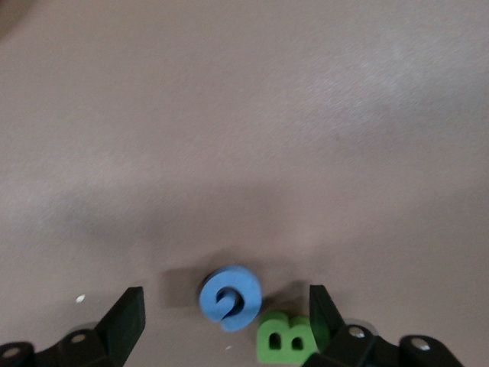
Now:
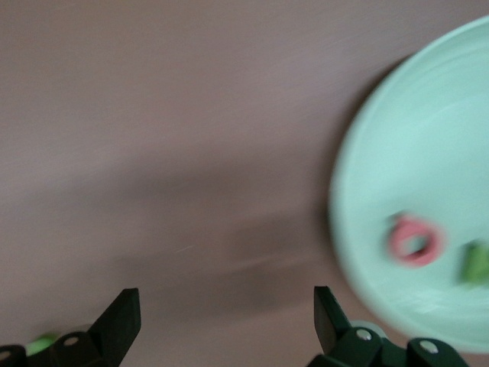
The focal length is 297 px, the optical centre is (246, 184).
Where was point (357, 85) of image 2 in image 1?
out of view
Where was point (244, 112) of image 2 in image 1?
out of view
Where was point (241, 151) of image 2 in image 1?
out of view
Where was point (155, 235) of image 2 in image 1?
[447, 159]
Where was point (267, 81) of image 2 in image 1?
out of view
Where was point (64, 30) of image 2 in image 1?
out of view
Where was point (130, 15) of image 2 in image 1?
out of view
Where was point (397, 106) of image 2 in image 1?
out of view
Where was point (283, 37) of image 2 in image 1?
out of view
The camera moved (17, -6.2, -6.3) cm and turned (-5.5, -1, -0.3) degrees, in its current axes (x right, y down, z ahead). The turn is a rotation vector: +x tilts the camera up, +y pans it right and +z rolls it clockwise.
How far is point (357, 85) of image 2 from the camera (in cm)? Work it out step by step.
In image 1: out of view, so can't triangulate
Estimated depth ≈ 18.5 cm
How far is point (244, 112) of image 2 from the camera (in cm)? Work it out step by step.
In image 1: out of view, so can't triangulate
Estimated depth ≈ 19.1 cm
